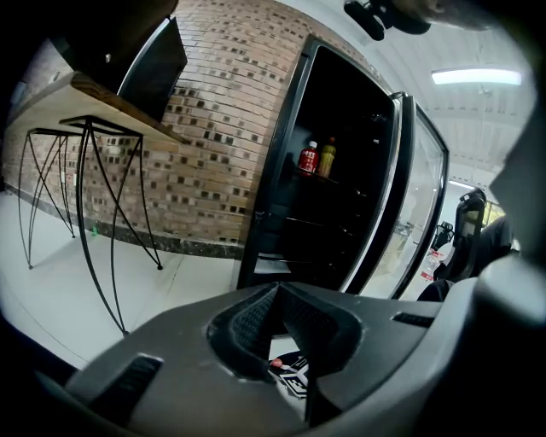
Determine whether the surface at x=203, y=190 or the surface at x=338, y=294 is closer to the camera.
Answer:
The surface at x=338, y=294.
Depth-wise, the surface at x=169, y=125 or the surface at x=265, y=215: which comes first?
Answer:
The surface at x=265, y=215 is closer.
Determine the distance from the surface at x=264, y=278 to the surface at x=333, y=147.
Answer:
~61.5 centimetres
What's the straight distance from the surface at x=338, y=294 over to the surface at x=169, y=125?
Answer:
Straight line: 104.0 centimetres.
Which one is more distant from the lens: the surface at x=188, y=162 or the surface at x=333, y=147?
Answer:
The surface at x=188, y=162 is the farther one.
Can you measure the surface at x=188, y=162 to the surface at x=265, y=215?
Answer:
The distance is about 72.9 centimetres.
